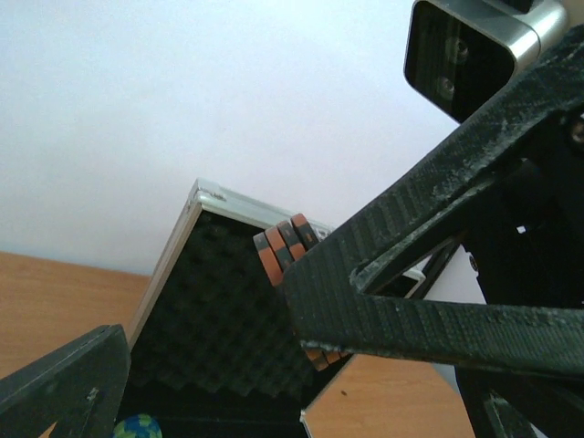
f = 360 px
Please tell me the depth of the foam-lined lid at pixel (211, 319) as seen from the camera. Use mm. 290 mm
Please tell me the depth of the surface at (456, 182) as seen from the camera. Use mm. 70 mm
Please tell me the depth of the surface at (347, 313) as seen from the camera. Use mm. 72 mm
Please tell me the depth of the surface at (453, 320) as seen from the camera. Use mm. 64 mm
Please tell me the depth of the surface at (444, 75) as seen from the camera. Use mm. 126 mm
Please tell me the depth of the surface at (172, 15) as seen from the camera. Use mm. 403 mm
